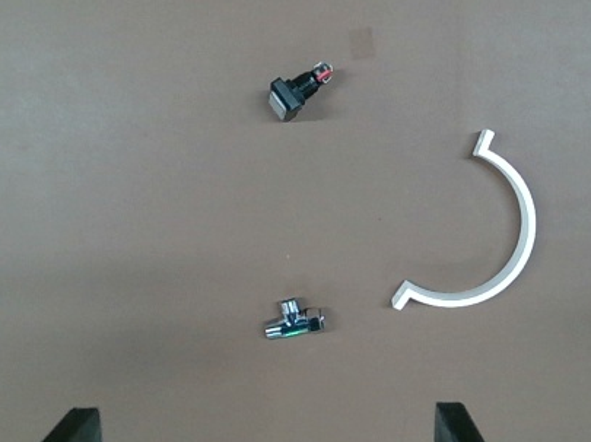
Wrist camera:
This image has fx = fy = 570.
I need to center on the white curved bracket. Shift left or right? Reply in plain English. From the hand's current position, the white curved bracket is to the right.
Tell me how much farther the gripper must advance to line up with the white curved bracket. Reply in plain English. Along where the gripper points, the separation between its tips and the white curved bracket is 0.387 metres.
